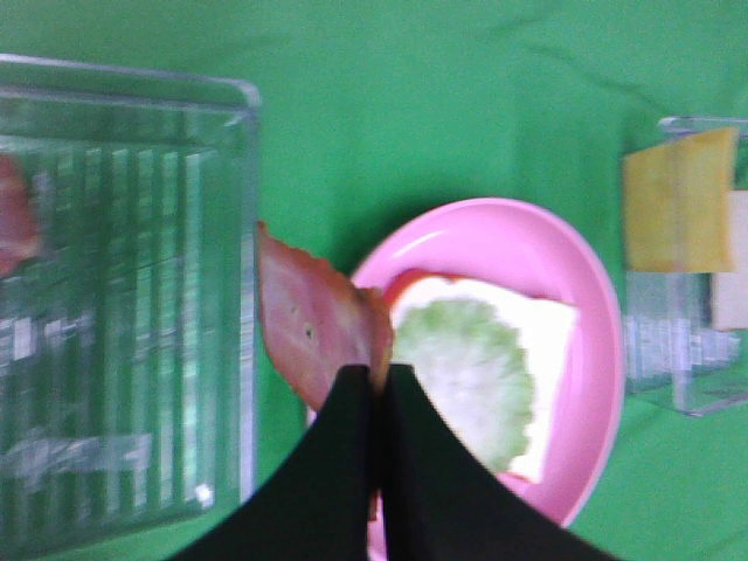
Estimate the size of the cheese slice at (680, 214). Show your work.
Actual span ≈ 8.7 cm
Edges: (680, 139), (680, 270)
Span in the image = 270 - 139 = 131 px
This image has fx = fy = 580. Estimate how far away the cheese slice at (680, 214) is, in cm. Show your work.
Distance = focal length * actual span / span in the image = 580 * 8.7 / 131 = 38.5 cm
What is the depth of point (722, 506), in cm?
46.7
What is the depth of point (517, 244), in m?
0.350
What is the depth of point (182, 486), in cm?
26.9
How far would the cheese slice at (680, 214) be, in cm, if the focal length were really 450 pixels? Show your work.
Distance = focal length * actual span / span in the image = 450 * 8.7 / 131 = 29.9 cm
